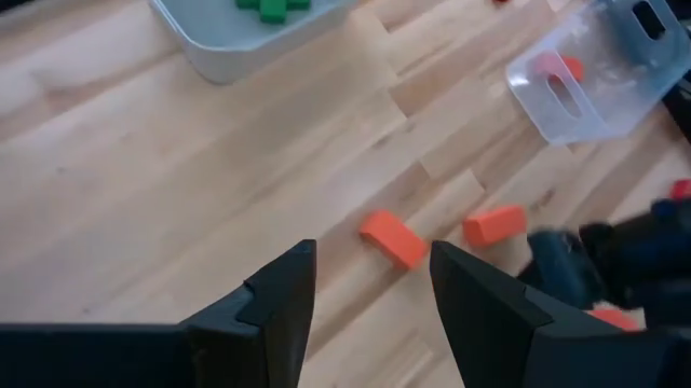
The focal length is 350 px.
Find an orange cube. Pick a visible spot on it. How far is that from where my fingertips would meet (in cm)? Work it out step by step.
Where the fingertips would meet: at (380, 258), depth ≈ 11.0 cm
Orange cube: at (384, 231), depth ≈ 34.0 cm
Ahead = object depth − fingertip depth = 34.0 − 11.0 = 23.0 cm
Right of the fingertips ≈ 2.6 cm
Down from the fingertips ≈ 1.4 cm
Distance = √(ahead² + right² + down²) = √(23.0² + 2.6² + 1.4²) = 23.2 cm
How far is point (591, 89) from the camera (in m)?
0.476
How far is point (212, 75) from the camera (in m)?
0.320
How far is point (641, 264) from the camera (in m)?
0.259
